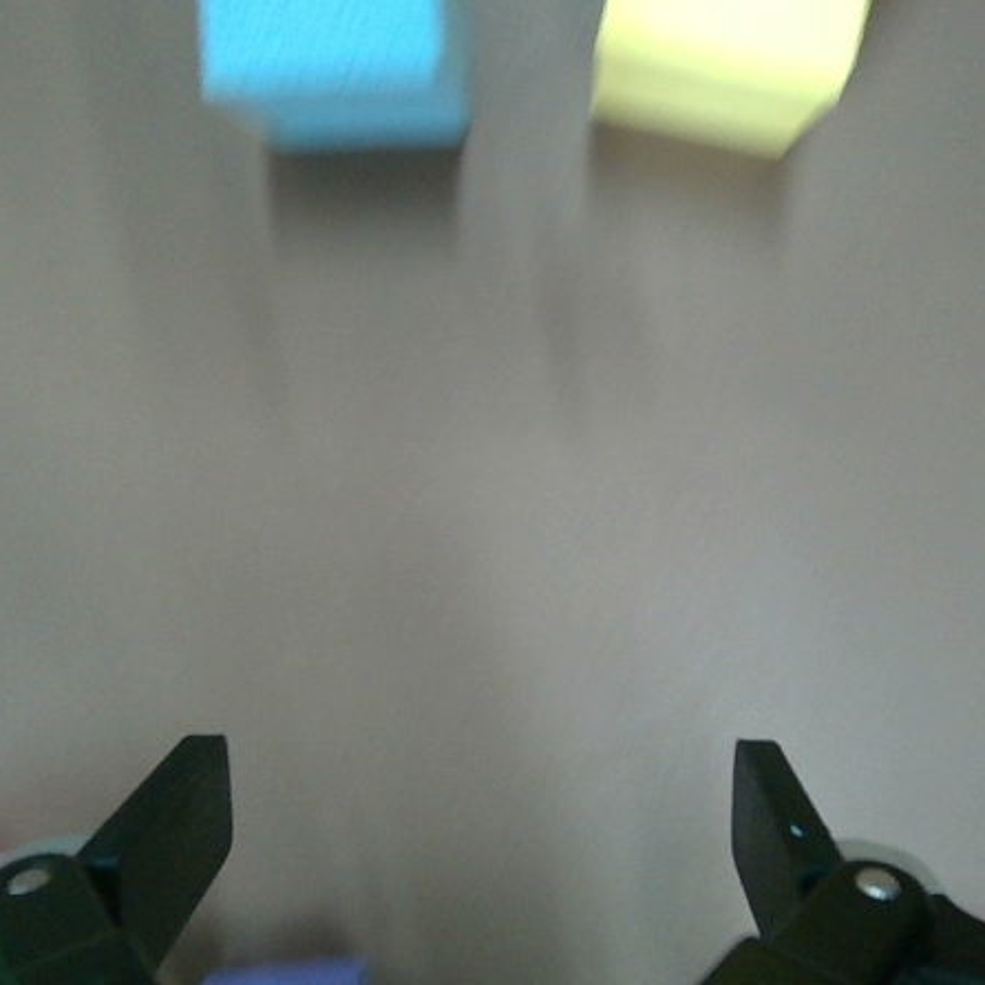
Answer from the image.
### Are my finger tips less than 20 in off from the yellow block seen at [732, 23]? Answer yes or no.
Yes.

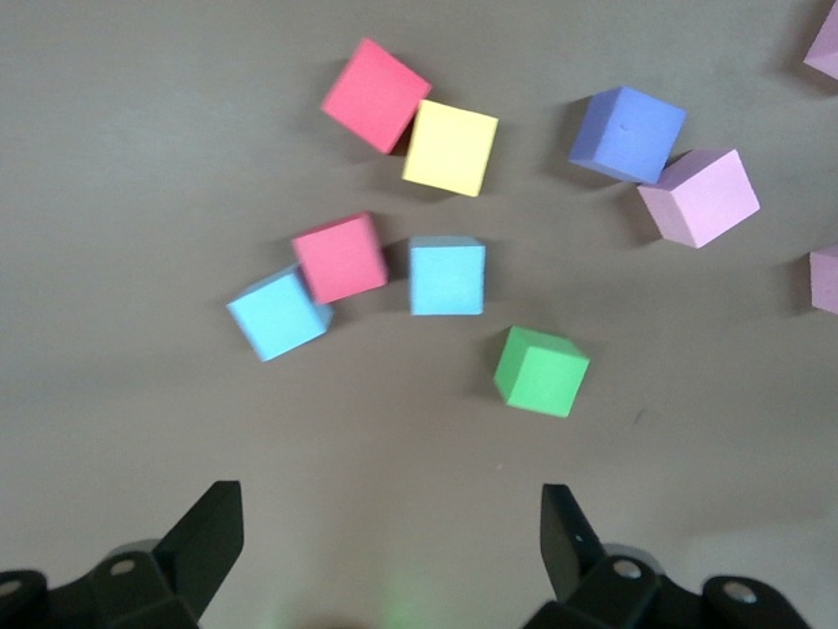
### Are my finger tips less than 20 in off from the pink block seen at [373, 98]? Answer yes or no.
Yes.

